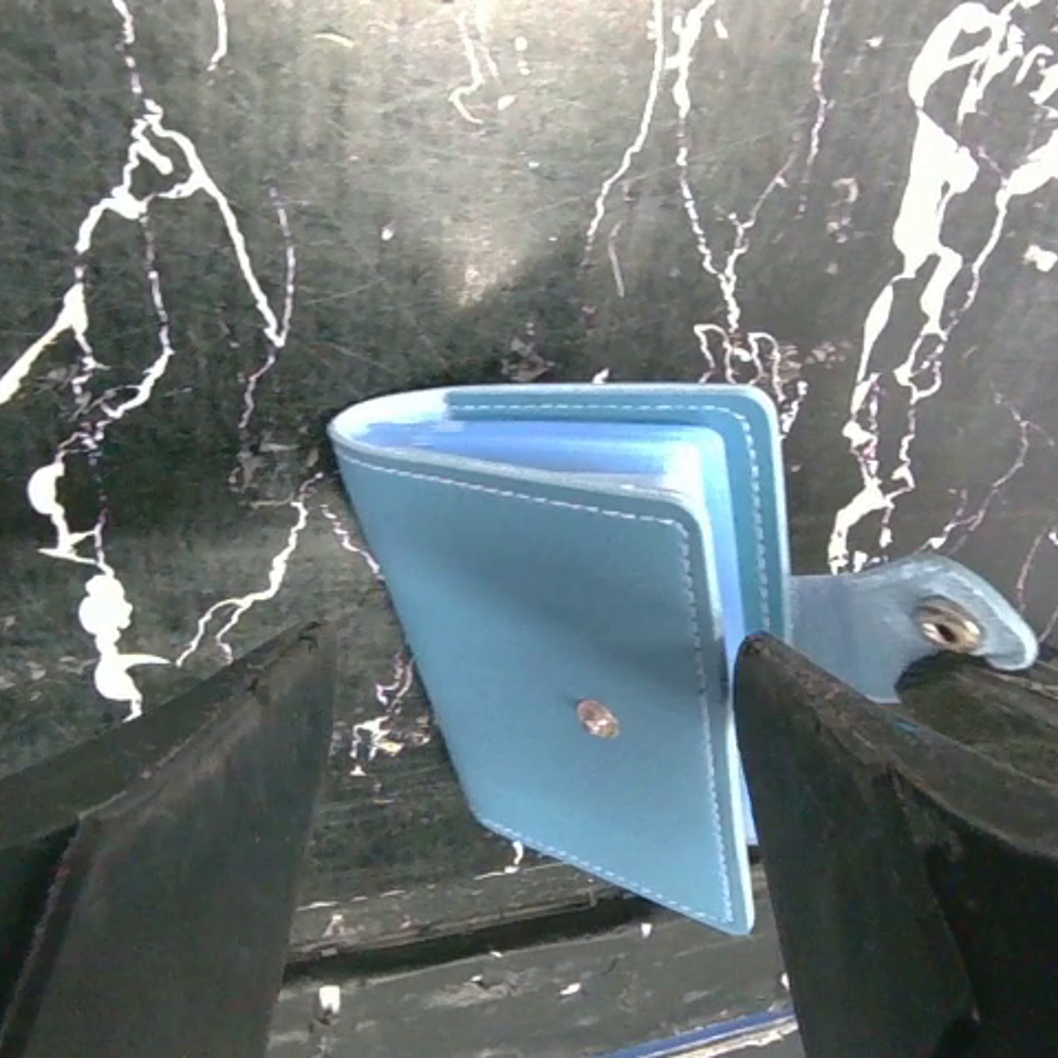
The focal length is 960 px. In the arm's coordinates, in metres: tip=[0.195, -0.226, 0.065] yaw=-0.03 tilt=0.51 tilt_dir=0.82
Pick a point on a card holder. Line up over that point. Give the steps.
Card holder: at (563, 598)
Where the gripper would land: (489, 586)
Gap right in the image ≈ 0.009 m
Gap up in the image ≈ 0.002 m
Image right, in the arm's axes = (cos(yaw), sin(yaw)) = (cos(-0.03), sin(-0.03)) = (1.000, -0.030)
Image up, in the arm's axes = (-sin(yaw), cos(yaw)) = (0.030, 1.000)
Move = gap right × image right + gap up × image up = 0.009 × (1.000, -0.030) + 0.002 × (0.030, 1.000) = (0.009, 0.002) m
New position = tip + move = (0.195, -0.226) + (0.009, 0.002) = (0.204, -0.224) m
Distance to move = √(0.009² + 0.002²) = 0.009 m
Lined up to begin with (within 0.02 m)? 0.009 < 0.02, so yes
